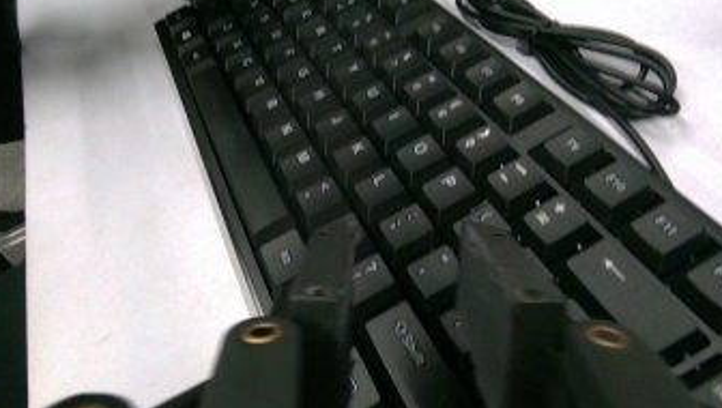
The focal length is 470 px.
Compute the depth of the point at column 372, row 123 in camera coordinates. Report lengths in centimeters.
18.1 centimeters
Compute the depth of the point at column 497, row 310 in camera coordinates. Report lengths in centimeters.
7.7 centimeters
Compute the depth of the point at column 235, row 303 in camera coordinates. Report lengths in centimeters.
17.1 centimeters
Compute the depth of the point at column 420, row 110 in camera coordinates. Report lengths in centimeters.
18.2 centimeters
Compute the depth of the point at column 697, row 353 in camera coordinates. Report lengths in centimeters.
11.1 centimeters
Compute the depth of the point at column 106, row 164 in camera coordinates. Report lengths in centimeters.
23.6 centimeters
